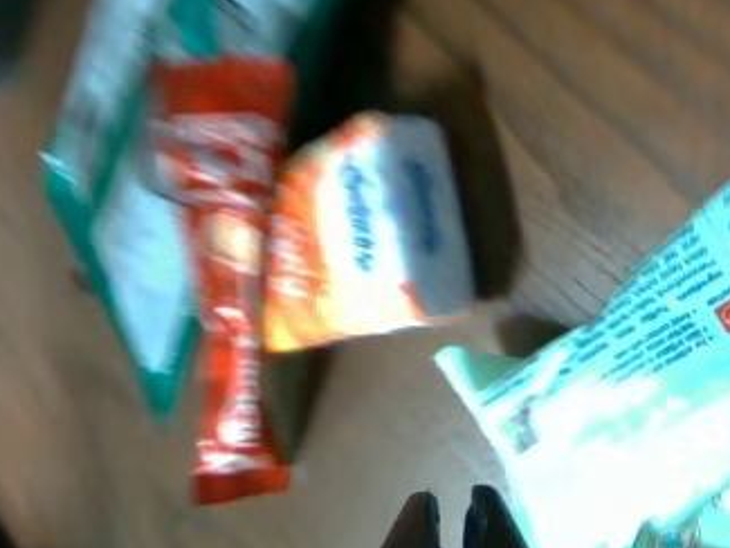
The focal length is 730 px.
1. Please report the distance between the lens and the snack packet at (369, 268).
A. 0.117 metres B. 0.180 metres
B
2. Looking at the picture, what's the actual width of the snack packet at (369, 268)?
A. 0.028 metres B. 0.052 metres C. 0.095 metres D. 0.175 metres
B
